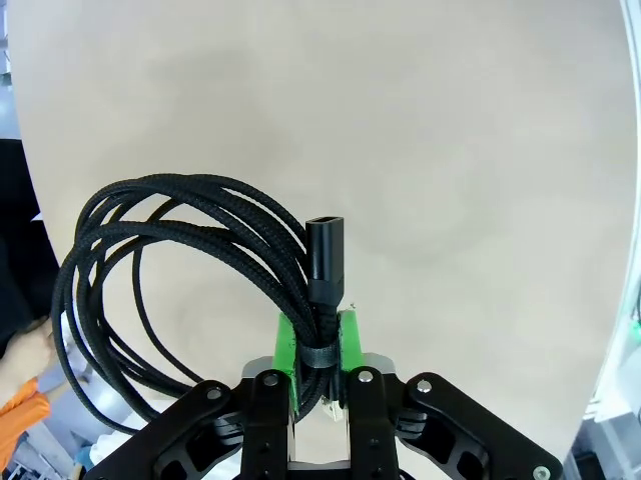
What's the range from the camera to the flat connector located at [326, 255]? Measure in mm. 125 millimetres
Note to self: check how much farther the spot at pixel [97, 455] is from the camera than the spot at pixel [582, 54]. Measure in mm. 105 millimetres
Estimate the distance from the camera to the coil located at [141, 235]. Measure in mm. 120 millimetres
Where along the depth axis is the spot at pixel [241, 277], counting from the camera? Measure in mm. 310 millimetres
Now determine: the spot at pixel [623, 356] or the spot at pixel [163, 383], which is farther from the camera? the spot at pixel [623, 356]
